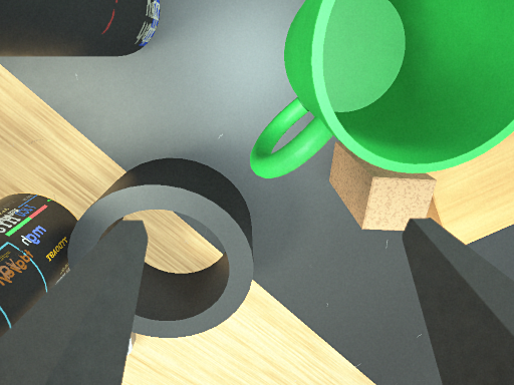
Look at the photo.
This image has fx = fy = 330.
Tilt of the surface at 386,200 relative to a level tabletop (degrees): 0
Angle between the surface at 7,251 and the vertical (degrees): 0
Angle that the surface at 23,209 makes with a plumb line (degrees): 0
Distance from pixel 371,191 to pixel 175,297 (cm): 15
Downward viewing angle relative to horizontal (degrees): 67
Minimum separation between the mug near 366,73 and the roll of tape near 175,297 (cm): 3
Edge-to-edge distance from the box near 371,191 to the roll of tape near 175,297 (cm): 6
